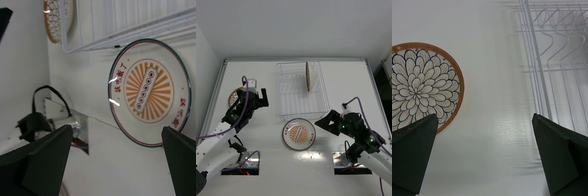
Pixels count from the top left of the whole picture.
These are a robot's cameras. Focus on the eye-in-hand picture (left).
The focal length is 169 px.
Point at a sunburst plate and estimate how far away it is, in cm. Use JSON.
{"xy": [150, 91], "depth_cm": 31.8}
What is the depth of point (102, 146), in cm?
46.6
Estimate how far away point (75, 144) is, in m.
0.581
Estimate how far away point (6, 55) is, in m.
0.713
